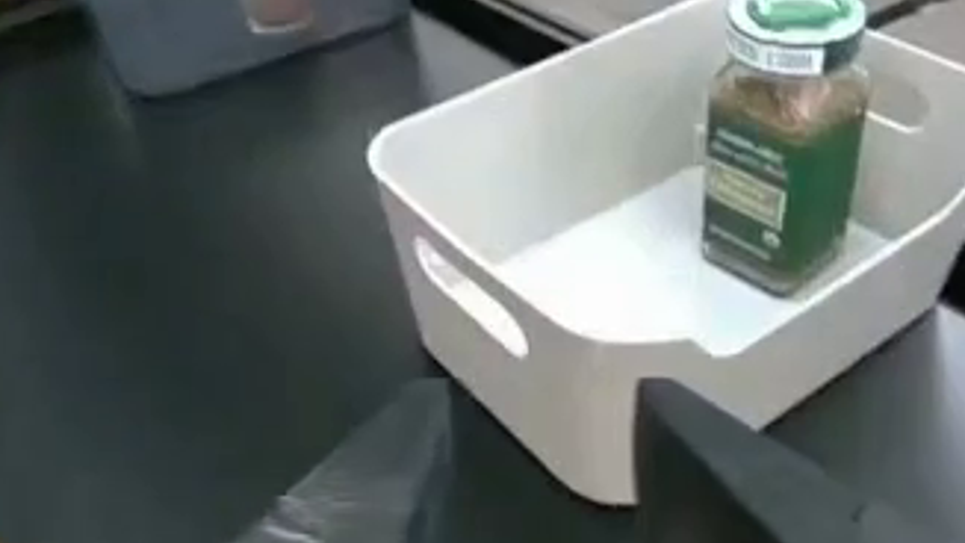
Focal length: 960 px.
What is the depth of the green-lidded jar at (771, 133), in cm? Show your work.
Real size: about 5.4 cm
Edge pixels: (708, 123), (859, 148)
Apparent size = sqrt((859 - 708)^2 + (148 - 123)^2) = 153 px
Depth = focal length * real size / apparent size = 960 * 5.4 / 153 = 33.9 cm
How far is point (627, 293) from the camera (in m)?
0.378
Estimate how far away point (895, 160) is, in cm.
37.1
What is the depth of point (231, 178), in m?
0.471
